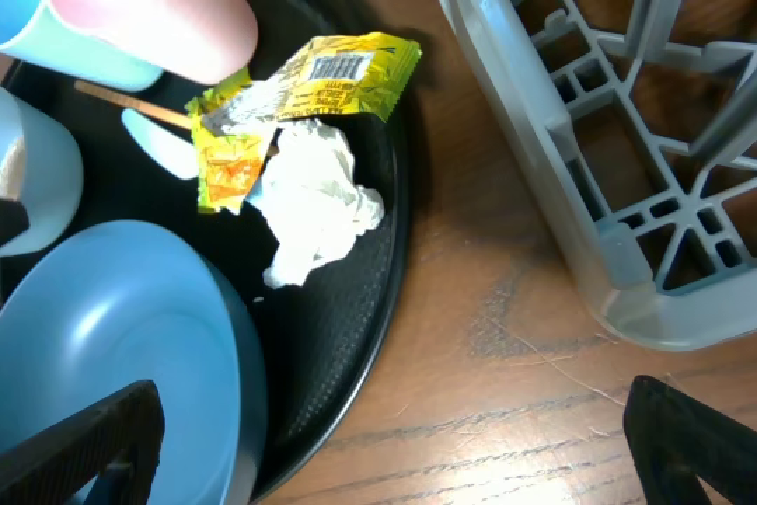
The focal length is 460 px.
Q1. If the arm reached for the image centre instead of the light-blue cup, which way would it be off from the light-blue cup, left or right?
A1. Right

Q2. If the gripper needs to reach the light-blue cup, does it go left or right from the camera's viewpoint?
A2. Left

